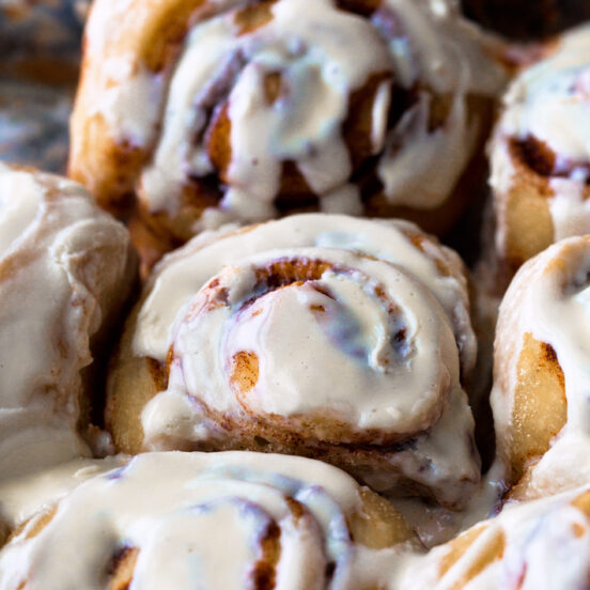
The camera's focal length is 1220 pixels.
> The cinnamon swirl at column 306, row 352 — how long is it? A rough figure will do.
My estimate is 73 mm.
